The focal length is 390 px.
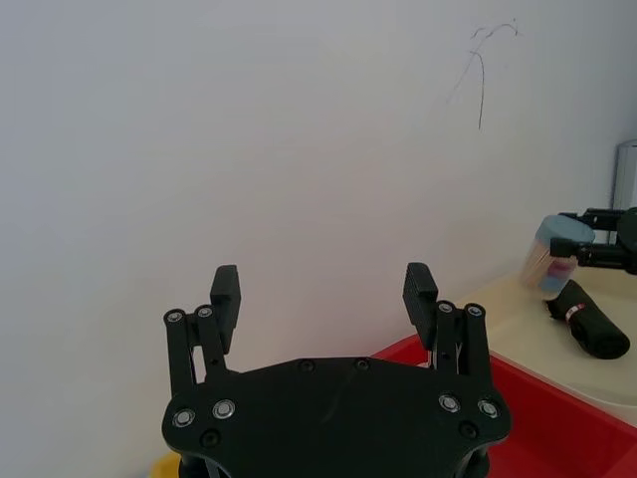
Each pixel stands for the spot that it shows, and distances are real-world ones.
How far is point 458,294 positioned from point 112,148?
535 mm

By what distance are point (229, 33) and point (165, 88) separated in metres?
0.08

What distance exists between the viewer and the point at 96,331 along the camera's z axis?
37.2cm

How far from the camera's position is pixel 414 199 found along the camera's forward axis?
1.765 ft

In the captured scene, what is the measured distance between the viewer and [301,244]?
0.47 metres

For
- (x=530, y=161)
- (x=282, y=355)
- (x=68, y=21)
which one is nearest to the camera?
(x=68, y=21)

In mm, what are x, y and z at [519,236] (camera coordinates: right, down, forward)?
(348, 6, 682)

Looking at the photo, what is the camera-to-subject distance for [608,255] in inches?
15.58

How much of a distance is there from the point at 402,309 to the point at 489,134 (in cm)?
28.7

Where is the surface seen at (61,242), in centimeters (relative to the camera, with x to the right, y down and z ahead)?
(-22.6, 0.8, 34.0)

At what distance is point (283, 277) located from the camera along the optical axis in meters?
0.47

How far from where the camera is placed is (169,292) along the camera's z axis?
1.313 feet

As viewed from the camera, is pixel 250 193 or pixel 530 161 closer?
pixel 250 193

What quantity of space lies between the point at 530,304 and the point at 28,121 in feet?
2.43

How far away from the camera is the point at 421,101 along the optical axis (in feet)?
1.62

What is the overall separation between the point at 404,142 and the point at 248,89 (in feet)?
0.70

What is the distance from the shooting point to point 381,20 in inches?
17.01

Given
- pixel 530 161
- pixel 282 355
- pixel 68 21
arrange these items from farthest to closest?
pixel 530 161, pixel 282 355, pixel 68 21

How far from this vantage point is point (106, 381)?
386 millimetres

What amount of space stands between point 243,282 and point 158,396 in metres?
0.15

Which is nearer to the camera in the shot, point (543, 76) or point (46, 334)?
point (46, 334)

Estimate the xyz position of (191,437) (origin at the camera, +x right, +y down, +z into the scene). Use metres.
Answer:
(-0.033, 0.053, 0.100)

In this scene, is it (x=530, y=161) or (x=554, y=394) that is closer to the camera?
(x=554, y=394)
